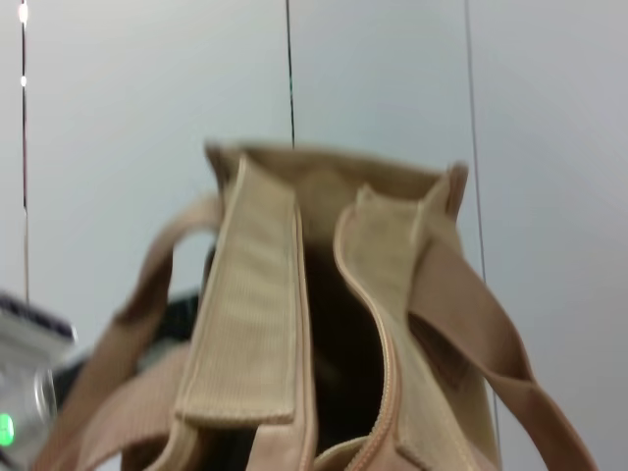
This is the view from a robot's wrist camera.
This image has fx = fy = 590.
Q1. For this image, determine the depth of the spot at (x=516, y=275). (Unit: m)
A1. 0.668 metres

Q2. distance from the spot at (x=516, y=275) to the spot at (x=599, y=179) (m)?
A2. 0.138 metres

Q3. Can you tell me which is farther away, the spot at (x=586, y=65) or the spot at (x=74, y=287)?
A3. The spot at (x=74, y=287)

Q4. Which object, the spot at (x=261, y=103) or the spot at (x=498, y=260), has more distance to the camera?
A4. The spot at (x=261, y=103)

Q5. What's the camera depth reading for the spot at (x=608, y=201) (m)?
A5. 0.582 metres

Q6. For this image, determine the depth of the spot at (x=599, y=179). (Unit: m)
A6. 0.589 metres

